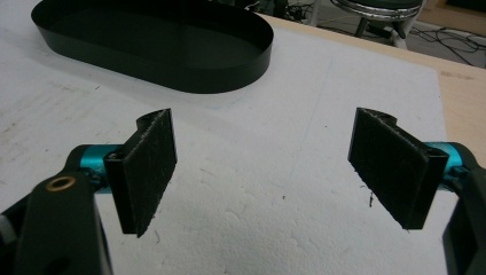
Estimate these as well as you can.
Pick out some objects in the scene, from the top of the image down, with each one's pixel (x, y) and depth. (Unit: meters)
- black cable: [440, 36]; 1.866 m
- black oval tray: [193, 46]; 0.316 m

